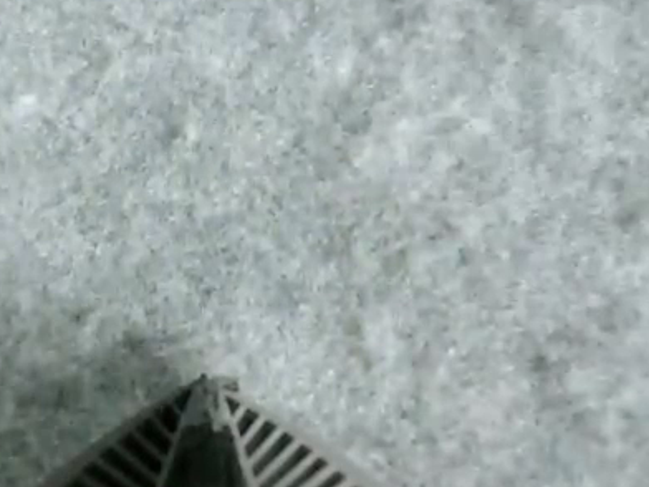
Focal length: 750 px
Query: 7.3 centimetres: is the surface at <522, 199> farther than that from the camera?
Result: yes
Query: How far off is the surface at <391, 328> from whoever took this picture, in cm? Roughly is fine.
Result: Its depth is about 14 centimetres.
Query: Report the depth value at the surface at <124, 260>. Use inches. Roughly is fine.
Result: It's roughly 6 inches from the lens.
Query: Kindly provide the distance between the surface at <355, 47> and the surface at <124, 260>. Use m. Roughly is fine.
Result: That's roughly 0.06 metres.
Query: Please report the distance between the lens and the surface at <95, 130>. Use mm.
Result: It's roughly 150 millimetres from the lens.
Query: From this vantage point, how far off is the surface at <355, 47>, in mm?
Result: About 154 millimetres from the camera.
